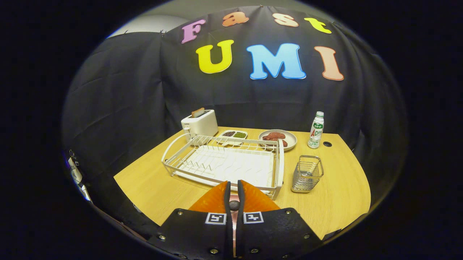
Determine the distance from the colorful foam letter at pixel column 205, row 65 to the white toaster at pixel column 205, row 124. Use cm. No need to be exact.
53cm
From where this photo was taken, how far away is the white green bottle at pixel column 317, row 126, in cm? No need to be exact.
44cm
